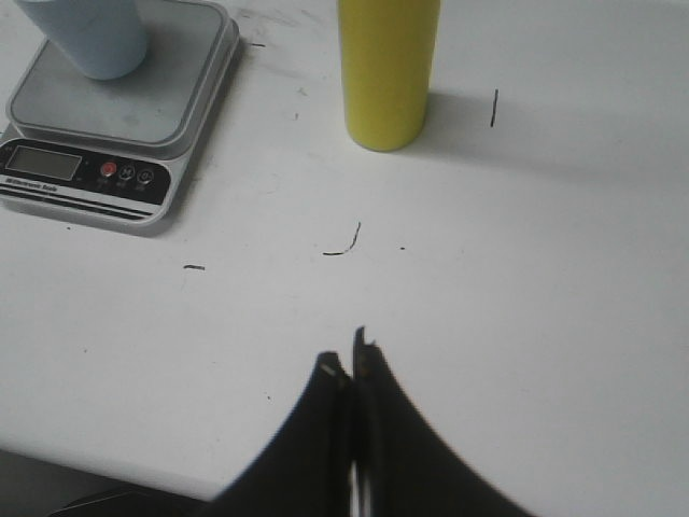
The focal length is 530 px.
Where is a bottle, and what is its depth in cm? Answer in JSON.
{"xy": [388, 75], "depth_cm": 33.4}
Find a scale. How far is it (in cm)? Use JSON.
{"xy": [118, 130], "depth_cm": 38.4}
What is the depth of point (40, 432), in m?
0.332
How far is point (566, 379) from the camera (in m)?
0.329
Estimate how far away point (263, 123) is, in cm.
42.6
